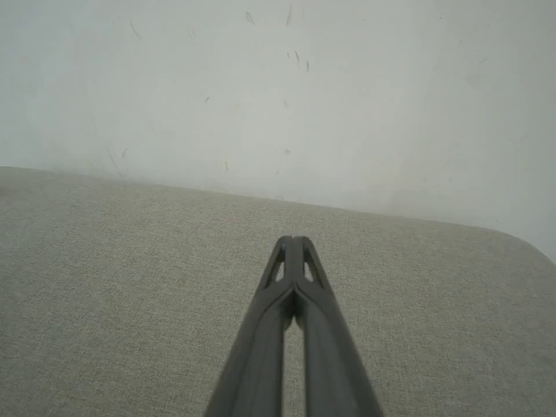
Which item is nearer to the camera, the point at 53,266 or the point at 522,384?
the point at 522,384

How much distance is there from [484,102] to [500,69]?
1.89 inches

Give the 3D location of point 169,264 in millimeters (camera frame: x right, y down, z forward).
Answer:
(-117, 61, 318)

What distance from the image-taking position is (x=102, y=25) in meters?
0.476

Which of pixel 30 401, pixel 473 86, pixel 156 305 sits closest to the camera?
pixel 30 401

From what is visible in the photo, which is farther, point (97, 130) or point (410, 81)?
point (97, 130)

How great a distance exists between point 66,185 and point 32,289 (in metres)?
0.244

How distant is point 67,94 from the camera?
1.866ft

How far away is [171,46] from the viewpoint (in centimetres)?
47.2

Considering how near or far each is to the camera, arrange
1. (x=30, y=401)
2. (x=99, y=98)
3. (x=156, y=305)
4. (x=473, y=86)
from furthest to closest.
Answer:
(x=99, y=98), (x=473, y=86), (x=156, y=305), (x=30, y=401)

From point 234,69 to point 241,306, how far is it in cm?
37.8

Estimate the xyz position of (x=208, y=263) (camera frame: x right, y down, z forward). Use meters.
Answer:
(-0.077, 0.061, 0.323)

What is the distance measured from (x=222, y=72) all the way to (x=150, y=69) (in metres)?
0.131

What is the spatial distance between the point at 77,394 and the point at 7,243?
0.737 ft

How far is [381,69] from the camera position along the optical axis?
0.421 m

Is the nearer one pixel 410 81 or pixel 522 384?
pixel 522 384

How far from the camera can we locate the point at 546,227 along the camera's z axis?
500 millimetres

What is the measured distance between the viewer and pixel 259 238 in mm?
369

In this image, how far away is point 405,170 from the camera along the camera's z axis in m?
0.504

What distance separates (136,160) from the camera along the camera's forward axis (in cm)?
62.8

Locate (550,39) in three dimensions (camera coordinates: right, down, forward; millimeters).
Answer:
(371, -231, 351)

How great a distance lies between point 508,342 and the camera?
10.37 inches

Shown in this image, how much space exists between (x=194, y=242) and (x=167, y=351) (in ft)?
0.453
